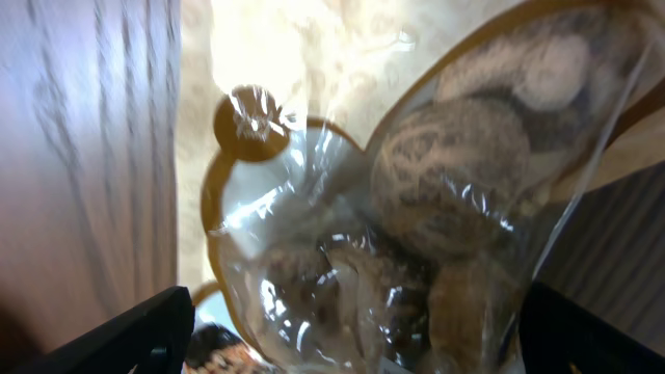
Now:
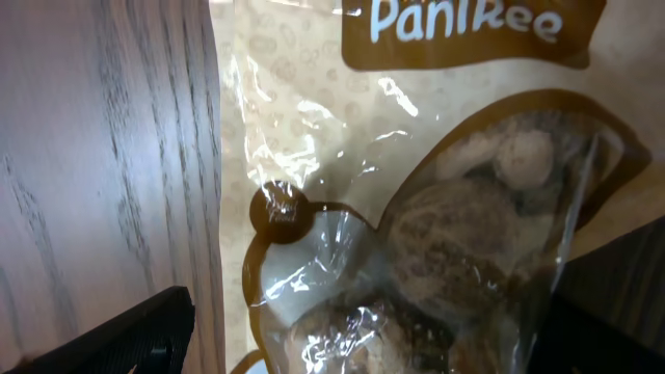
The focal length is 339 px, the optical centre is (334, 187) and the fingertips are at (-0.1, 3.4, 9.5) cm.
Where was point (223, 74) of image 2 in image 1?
out of view
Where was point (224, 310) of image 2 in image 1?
[178, 235]
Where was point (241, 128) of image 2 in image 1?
[208, 15]
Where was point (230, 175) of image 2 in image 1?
[191, 75]
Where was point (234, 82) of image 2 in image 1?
out of view
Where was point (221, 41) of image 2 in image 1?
out of view
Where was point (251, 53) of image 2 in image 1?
out of view
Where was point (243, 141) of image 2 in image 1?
[209, 34]
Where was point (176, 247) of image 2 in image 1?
[112, 154]
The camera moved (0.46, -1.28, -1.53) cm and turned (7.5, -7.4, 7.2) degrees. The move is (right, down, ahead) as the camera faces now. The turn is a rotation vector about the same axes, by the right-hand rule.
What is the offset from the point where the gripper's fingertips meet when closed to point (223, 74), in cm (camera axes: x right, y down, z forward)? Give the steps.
Match in image 1: out of view, so can't triangulate
Estimated depth ≈ 11.2 cm
Right of the camera = (x − centre x) × depth ÷ focal length = (223 − 334) × 11.2 ÷ 339 = -3.7 cm
Down from the camera = (y − centre y) × depth ÷ focal length = (74 − 187) × 11.2 ÷ 339 = -3.7 cm
Offset = (right, down, depth) − fingertips = (-3.7, -3.7, 11.2) − (-0.1, 3.4, 9.5) = (-3.6, -7.1, 1.7) cm
Between the fingers? no
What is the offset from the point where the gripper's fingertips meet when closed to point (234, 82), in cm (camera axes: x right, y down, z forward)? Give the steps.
Match in image 1: out of view, so can't triangulate
Estimated depth ≈ 11.1 cm
Right of the camera = (x − centre x) × depth ÷ focal length = (234 − 334) × 11.1 ÷ 339 = -3.3 cm
Down from the camera = (y − centre y) × depth ÷ focal length = (82 − 187) × 11.1 ÷ 339 = -3.4 cm
Offset = (right, down, depth) − fingertips = (-3.3, -3.4, 11.1) − (-0.1, 3.4, 9.5) = (-3.2, -6.8, 1.6) cm
Between the fingers? no
